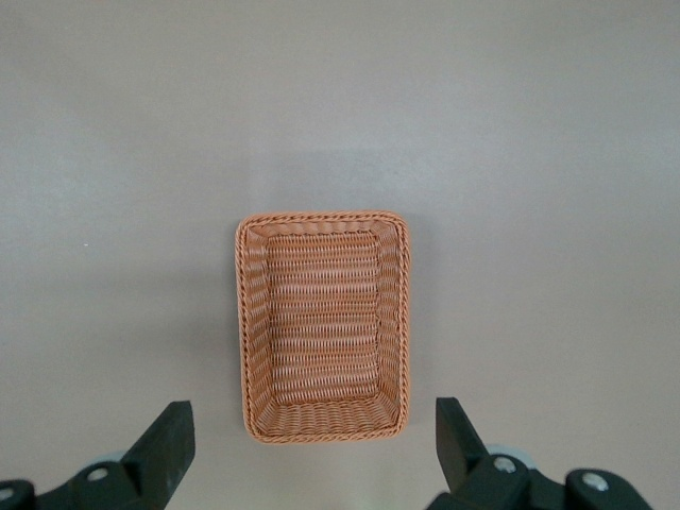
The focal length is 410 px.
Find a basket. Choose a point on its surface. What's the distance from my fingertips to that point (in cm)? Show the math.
Where the fingertips would meet: at (315, 406), depth ≈ 16.4 cm
Basket: at (322, 276), depth ≈ 63.7 cm
Forward = object depth − fingertip depth = 63.7 − 16.4 = 47.3 cm
Right of the fingertips ≈ -2.0 cm
Down from the fingertips ≈ -2.9 cm
Distance = √(forward² + right² + down²) = √(47.3² + (-2.0)² + (-2.9)²) = 47.4 cm
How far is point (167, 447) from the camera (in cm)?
12.5
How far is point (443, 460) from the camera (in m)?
0.138
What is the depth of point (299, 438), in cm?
61.9
